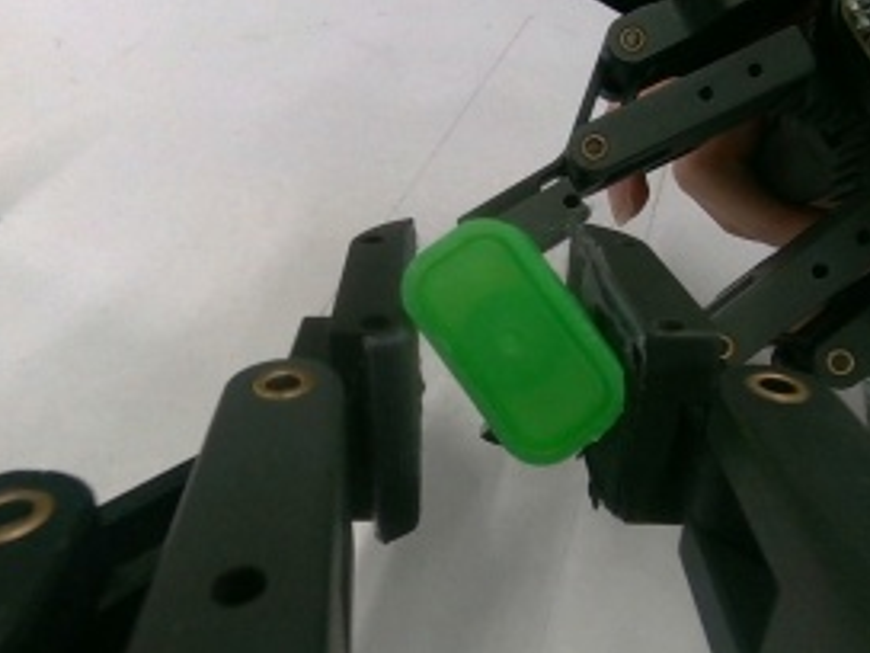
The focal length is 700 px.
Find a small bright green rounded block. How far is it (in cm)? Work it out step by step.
Position in the image: (494, 308)
Opposite edges: (442, 237), (588, 439)
Size in the image = sqrt((588 - 442)**2 + (439 - 237)**2) = 249 px
Physical size ~ 3.1 cm
Depth = focal length * physical size / size in the image = 700 * 3.1 / 249 = 8.7 cm
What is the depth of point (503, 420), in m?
0.087
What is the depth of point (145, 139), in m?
0.222
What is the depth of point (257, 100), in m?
0.252
